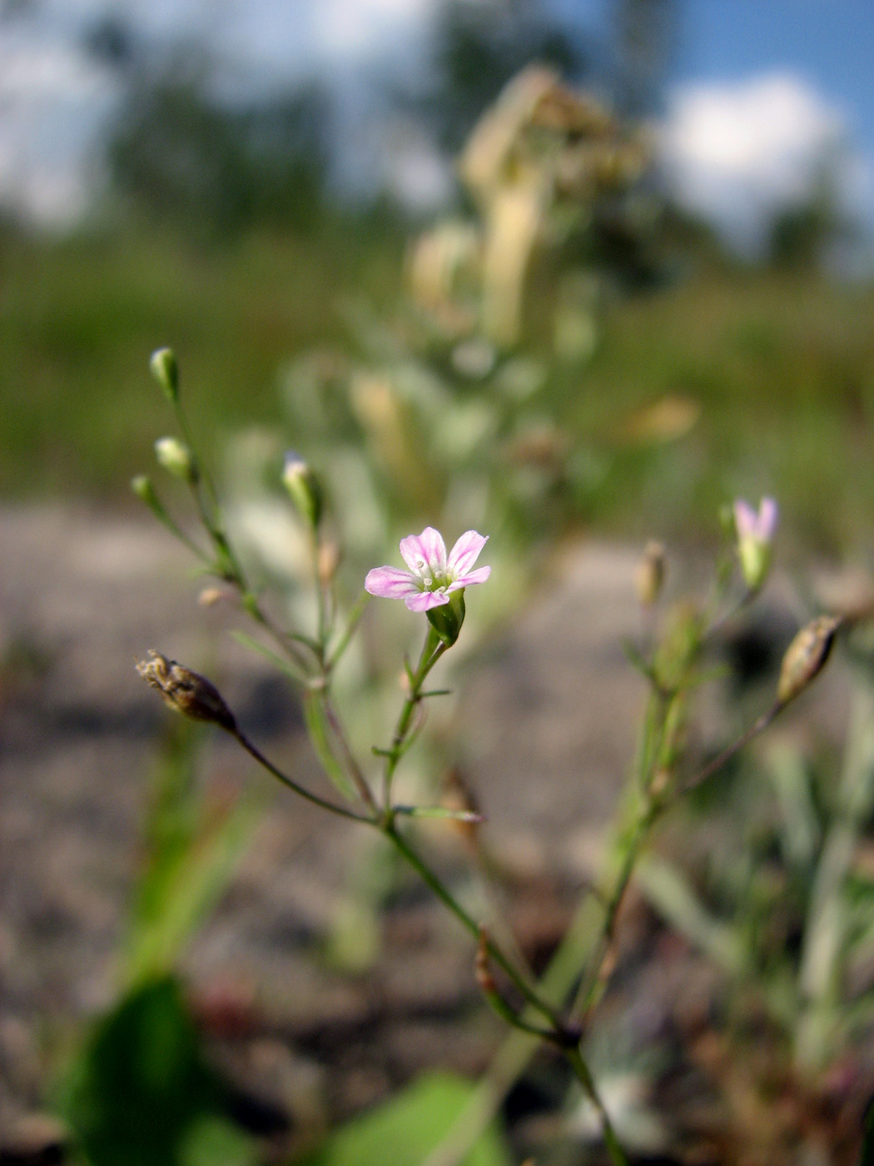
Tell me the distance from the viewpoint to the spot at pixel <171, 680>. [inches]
3.1
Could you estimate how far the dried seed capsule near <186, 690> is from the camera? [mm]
80
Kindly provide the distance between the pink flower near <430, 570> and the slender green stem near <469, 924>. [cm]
2.1
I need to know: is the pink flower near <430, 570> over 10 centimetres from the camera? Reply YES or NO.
NO
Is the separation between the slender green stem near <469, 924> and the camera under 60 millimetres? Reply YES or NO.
NO
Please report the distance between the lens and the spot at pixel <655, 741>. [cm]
9.1
